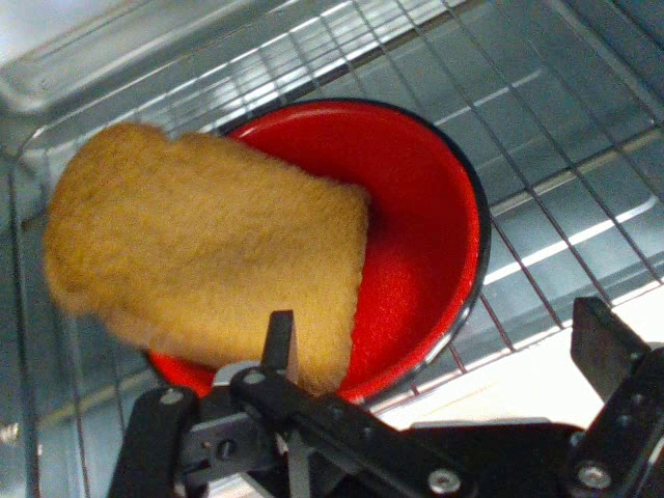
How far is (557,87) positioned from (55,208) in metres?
0.301

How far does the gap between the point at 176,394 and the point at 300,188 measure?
0.198 meters

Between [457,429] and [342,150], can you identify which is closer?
[457,429]

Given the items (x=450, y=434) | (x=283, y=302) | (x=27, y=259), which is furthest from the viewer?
(x=27, y=259)

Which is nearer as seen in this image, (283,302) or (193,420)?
(193,420)

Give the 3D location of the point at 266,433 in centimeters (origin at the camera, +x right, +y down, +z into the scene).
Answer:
(-1.4, 3.9, 13.2)

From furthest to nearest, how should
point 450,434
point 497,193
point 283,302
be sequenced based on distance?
point 497,193, point 283,302, point 450,434

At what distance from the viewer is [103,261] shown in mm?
272

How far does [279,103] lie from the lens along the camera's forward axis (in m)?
0.463

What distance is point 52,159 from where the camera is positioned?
1.647ft

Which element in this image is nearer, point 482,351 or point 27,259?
point 482,351

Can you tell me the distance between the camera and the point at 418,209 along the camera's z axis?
319mm

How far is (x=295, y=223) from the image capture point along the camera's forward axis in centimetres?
31.0

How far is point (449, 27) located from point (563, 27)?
0.077m

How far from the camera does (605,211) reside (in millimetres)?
341

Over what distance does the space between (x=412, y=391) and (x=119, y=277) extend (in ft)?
0.506

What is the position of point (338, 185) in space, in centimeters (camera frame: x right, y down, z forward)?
(0.3, -3.3, 33.0)

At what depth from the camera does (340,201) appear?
0.326m

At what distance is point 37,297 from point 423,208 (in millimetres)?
277

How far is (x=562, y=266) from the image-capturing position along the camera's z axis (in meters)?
0.337

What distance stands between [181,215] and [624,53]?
29.4 centimetres

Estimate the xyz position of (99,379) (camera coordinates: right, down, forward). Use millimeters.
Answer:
(-142, 80, 384)

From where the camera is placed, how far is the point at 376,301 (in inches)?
12.87
